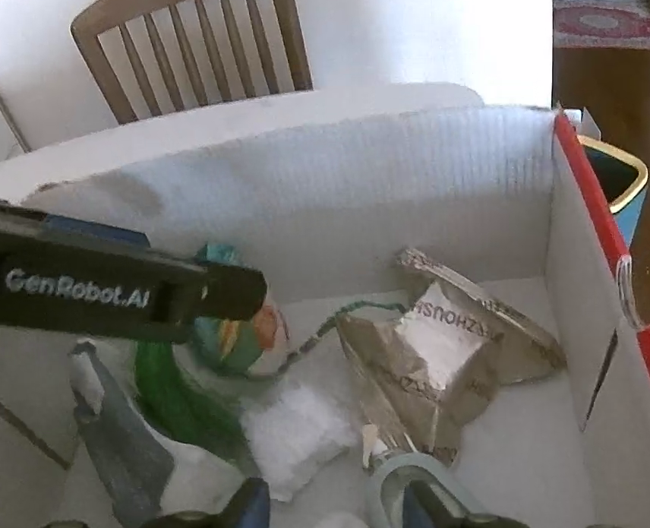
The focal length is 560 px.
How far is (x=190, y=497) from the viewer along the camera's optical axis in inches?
7.98

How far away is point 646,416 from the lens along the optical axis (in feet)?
0.487

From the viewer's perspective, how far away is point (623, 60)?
201.9 cm

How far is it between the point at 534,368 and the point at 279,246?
145 mm

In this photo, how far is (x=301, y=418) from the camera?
0.252 metres

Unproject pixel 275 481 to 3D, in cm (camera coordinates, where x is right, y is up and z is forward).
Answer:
(-2.3, -9.6, 23.7)

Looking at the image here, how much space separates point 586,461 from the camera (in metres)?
0.222

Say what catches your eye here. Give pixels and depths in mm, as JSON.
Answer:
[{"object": "grey wrapper", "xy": [122, 444], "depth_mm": 220}, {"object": "toy", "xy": [231, 336], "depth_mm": 254}, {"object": "white plastic wad", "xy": [296, 434], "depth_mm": 246}, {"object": "pale green oval case", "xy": [383, 504], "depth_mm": 220}, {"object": "silver foil bag", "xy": [440, 352], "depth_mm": 238}]

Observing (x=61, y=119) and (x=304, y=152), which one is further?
(x=61, y=119)

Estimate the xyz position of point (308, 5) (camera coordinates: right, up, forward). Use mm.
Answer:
(-36, 555, 1118)

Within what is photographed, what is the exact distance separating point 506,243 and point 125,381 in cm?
20.3

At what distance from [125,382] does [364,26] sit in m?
1.089

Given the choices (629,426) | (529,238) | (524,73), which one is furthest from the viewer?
(524,73)

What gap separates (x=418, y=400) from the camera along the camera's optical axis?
23.5 centimetres

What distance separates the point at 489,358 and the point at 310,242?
111mm

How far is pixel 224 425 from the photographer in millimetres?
247

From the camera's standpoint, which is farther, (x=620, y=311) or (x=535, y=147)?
(x=535, y=147)

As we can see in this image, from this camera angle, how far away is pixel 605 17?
2.272 m
